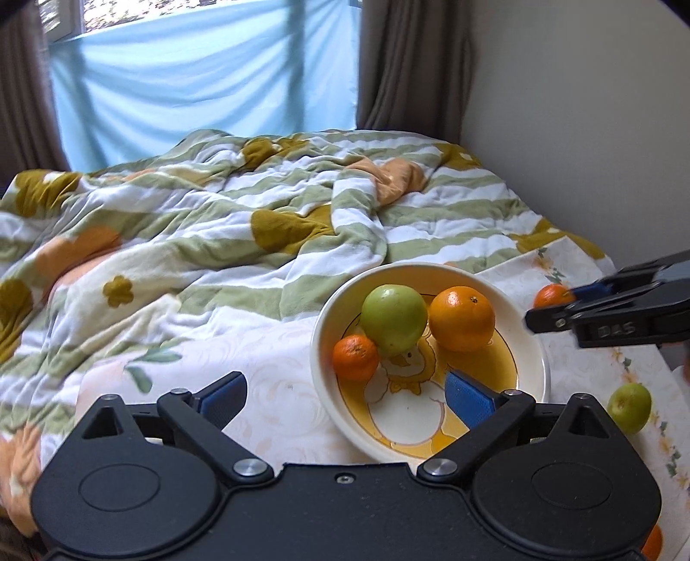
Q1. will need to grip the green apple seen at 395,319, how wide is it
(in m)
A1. 0.052 meters

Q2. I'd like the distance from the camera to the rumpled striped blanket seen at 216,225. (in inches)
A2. 23.8 inches

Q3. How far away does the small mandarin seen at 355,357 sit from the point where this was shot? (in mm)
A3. 227 millimeters

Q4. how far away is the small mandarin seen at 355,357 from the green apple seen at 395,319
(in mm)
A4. 41 millimeters

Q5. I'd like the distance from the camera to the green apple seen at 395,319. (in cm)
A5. 23.6 centimeters

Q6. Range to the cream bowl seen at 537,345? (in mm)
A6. 239 millimeters

